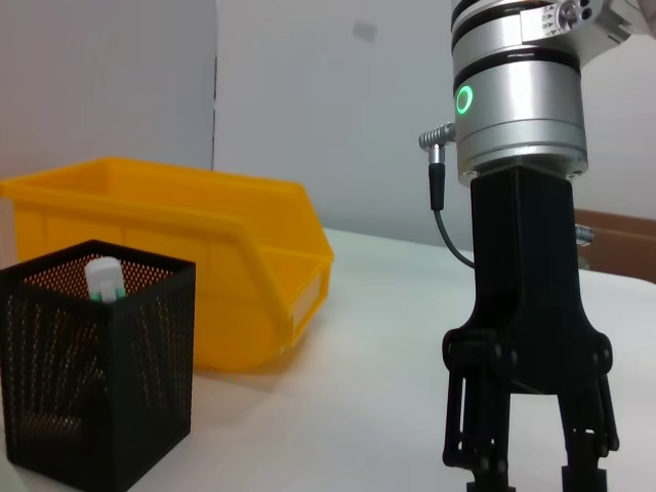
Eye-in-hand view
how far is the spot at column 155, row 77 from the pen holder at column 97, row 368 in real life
The distance is about 497mm.
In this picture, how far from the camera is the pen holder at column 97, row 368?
296mm.
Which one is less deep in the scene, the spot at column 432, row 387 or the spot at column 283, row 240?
The closer one is the spot at column 432, row 387.
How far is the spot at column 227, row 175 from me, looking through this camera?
Roughly 541mm from the viewpoint.
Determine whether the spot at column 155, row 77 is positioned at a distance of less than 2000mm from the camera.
yes
